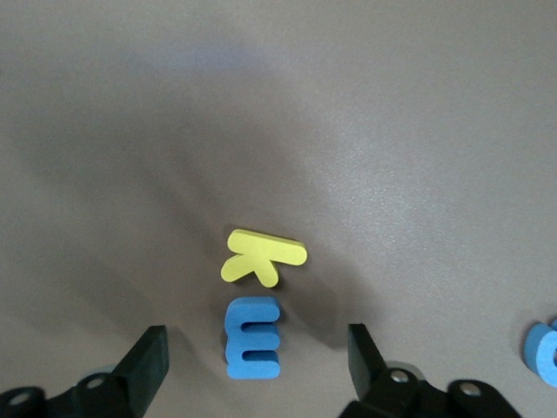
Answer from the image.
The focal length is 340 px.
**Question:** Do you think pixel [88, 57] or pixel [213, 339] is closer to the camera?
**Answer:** Pixel [88, 57].

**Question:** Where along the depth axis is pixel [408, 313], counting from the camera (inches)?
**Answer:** 6.1 inches.

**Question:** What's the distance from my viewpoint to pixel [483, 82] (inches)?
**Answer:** 5.4 inches.

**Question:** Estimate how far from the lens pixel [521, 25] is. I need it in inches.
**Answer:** 5.2 inches.

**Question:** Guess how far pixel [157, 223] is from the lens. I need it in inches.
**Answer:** 5.7 inches.

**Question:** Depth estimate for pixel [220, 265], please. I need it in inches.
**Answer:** 5.9 inches.

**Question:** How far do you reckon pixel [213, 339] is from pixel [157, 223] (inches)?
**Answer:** 2.3 inches.

